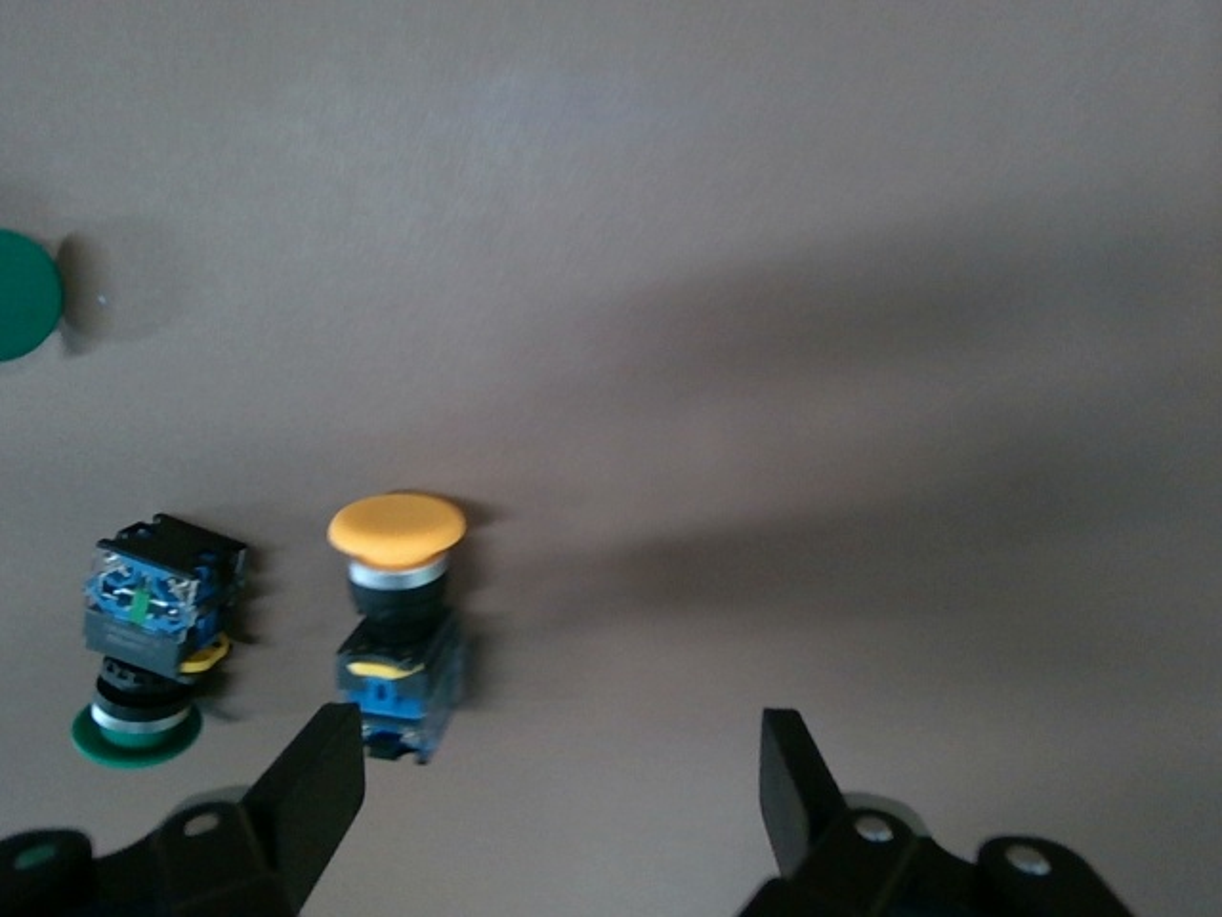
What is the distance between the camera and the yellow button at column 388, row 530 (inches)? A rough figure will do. 8 in.
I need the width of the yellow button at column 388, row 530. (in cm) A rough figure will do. 4 cm.
